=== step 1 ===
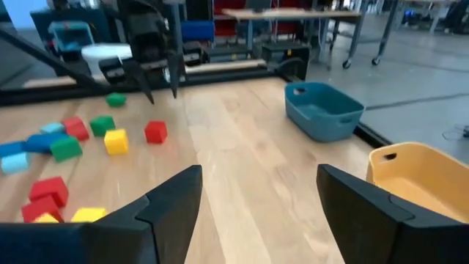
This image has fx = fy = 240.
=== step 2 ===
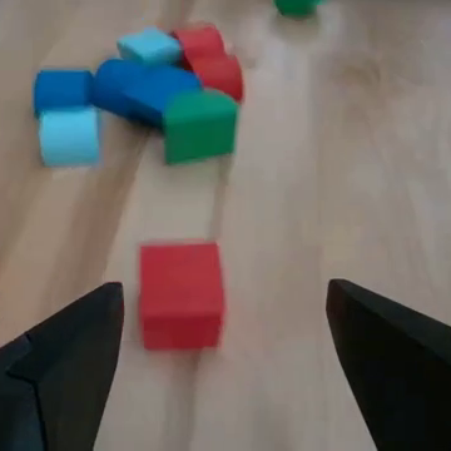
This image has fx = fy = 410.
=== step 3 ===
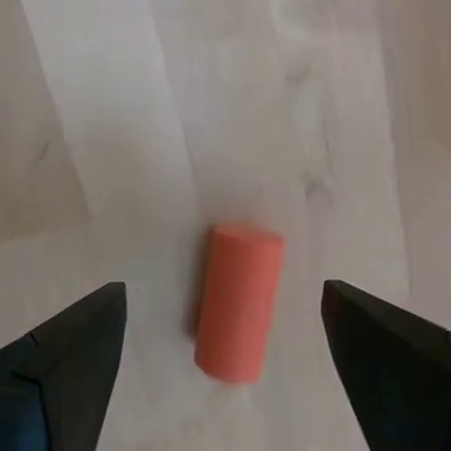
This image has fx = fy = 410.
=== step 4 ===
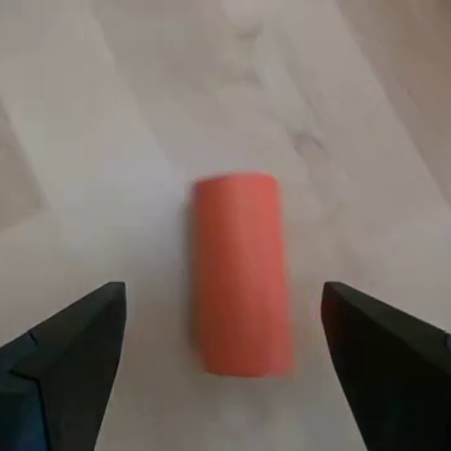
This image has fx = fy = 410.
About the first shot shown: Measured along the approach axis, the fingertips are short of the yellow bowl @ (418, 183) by 0.190 m.
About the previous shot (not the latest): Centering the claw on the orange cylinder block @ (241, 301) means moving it 0.010 m right and 0.026 m down.
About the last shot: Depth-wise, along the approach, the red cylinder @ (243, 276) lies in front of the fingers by 0.011 m.
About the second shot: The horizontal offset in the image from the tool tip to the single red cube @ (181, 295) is 0.013 m left.
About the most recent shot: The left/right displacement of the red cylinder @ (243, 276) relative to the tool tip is 0.006 m right.
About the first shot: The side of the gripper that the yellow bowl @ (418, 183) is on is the right.
